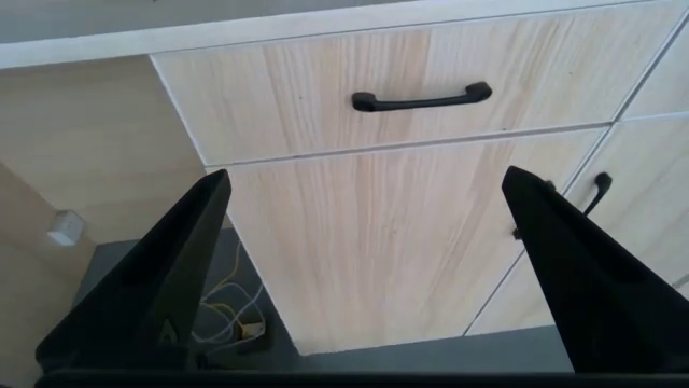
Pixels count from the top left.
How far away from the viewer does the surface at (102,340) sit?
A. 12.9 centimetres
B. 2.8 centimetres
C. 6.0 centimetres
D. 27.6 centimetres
C. 6.0 centimetres
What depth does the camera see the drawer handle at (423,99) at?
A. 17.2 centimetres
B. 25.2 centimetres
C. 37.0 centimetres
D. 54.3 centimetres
C. 37.0 centimetres
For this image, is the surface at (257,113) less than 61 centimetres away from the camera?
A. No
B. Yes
B. Yes
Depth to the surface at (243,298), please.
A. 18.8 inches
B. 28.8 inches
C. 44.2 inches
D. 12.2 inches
C. 44.2 inches
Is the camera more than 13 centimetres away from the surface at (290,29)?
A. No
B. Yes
B. Yes
